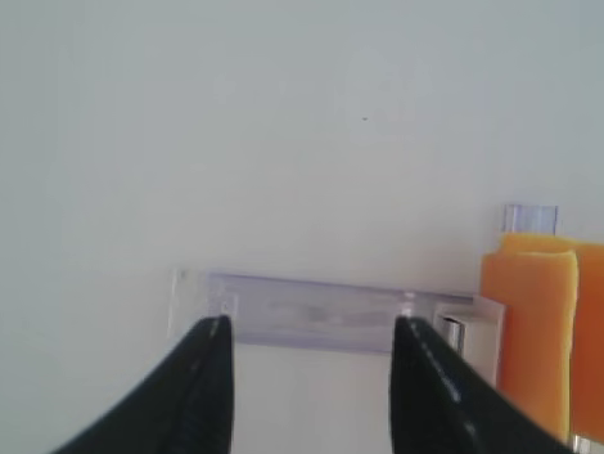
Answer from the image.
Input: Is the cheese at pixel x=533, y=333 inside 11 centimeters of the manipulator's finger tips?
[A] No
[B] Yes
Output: A
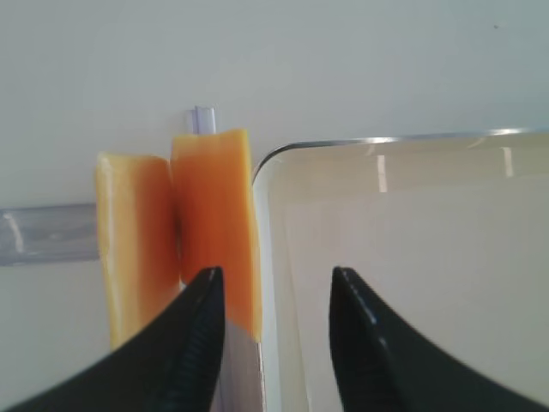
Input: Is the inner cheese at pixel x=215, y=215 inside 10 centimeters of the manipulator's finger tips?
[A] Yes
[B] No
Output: A
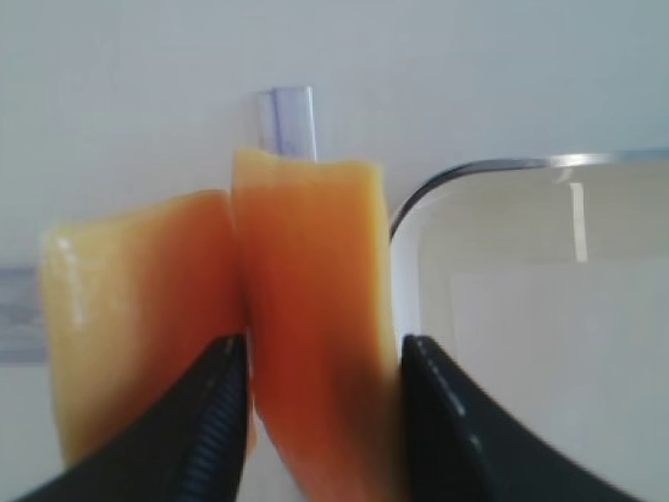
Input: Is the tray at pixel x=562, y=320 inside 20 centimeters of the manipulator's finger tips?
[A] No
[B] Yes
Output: B
